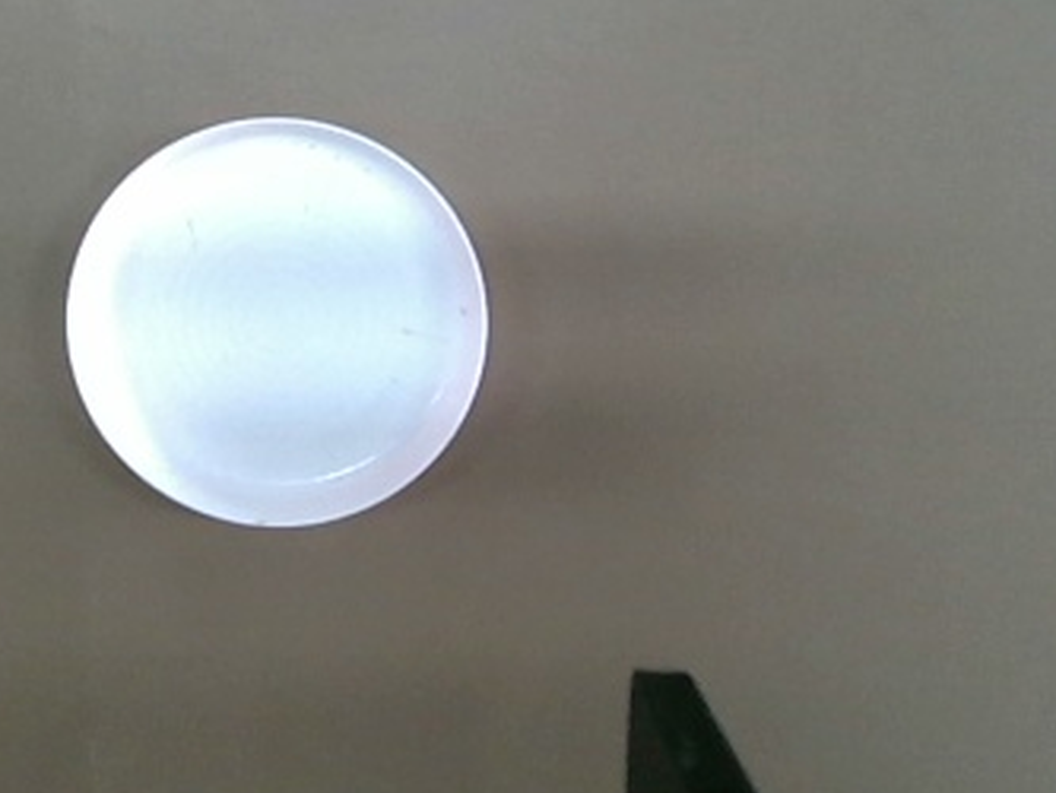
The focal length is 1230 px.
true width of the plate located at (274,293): 19 cm
